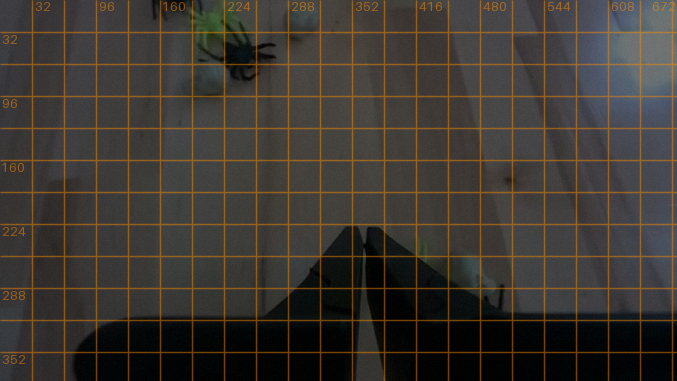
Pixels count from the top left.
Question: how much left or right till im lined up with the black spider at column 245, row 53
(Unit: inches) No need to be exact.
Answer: 2 in left.

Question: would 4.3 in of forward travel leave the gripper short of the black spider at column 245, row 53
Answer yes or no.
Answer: No.

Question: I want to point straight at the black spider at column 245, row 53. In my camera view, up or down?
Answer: Up.

